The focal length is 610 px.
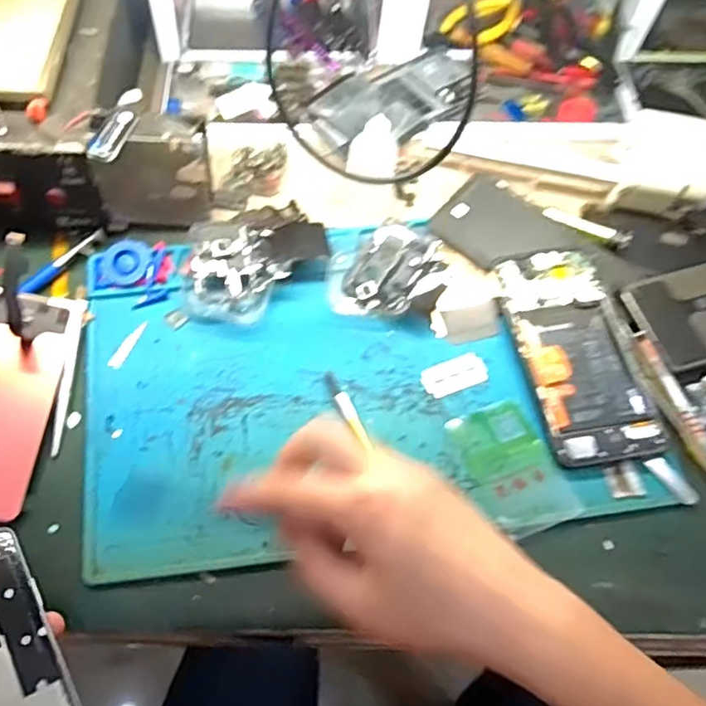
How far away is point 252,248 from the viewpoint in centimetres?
44.7

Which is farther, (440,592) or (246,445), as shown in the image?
(246,445)

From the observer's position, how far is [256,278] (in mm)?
439

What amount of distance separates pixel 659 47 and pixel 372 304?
0.421 meters

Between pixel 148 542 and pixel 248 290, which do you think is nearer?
pixel 148 542

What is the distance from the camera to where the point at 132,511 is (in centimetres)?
36.1

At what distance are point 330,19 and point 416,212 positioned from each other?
0.241m

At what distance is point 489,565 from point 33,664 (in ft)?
0.759

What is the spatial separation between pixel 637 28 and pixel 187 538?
57.5 cm

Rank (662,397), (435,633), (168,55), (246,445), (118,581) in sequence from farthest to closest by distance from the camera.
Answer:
(168,55) > (662,397) > (246,445) > (118,581) > (435,633)

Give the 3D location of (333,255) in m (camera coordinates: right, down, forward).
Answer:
(-0.017, -0.072, 0.460)

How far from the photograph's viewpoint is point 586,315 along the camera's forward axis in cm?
45.3

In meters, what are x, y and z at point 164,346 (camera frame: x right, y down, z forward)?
(-0.136, -0.004, 0.424)

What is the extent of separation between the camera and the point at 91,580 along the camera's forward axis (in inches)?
13.26

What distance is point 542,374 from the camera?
429mm

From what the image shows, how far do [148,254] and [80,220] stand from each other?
7.4 cm

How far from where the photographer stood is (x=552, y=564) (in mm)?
376

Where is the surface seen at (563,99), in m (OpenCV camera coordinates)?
(0.188, -0.228, 0.592)

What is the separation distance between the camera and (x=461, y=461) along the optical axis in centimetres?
40.3

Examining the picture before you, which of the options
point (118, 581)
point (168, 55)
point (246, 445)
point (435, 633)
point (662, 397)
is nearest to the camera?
point (435, 633)

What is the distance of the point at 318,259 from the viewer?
1.487ft

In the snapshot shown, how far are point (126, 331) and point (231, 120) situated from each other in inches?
9.34

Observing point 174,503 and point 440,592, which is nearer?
point 440,592
